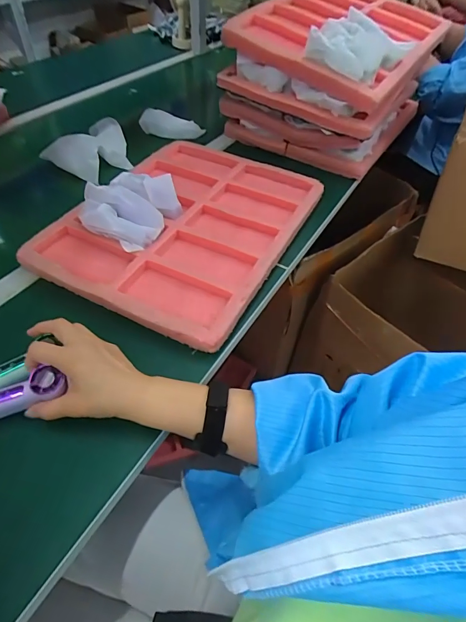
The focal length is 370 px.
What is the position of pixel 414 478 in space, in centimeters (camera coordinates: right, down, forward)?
(10.4, 9.6, 21.4)

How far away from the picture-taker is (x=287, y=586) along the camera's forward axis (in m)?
0.19

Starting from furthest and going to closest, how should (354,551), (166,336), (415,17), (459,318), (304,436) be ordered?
(459,318)
(415,17)
(166,336)
(304,436)
(354,551)

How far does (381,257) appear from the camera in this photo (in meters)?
1.19

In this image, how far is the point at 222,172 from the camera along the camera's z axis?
2.476ft

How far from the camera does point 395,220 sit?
3.513ft

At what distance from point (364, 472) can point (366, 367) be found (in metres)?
0.80

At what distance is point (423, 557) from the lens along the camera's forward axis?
0.16m

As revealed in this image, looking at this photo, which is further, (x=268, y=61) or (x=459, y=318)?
(x=459, y=318)

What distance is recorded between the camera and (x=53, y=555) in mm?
333

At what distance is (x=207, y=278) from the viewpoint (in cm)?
51.7

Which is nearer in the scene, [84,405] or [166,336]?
[84,405]

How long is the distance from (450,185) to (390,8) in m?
0.41

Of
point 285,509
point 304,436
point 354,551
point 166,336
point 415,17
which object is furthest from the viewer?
point 415,17

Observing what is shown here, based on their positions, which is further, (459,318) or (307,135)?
(459,318)

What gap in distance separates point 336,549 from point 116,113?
1158 millimetres

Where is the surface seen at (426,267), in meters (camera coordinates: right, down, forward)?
(0.601, -0.134, 1.157)

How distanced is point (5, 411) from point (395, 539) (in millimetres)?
379

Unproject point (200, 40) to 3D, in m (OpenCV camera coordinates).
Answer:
(-0.109, -0.903, 1.246)

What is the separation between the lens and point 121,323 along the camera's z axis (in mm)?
497

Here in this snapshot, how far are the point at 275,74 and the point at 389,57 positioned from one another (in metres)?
0.20

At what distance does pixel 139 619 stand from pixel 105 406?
0.30 metres

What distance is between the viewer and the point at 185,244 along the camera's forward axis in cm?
58.4
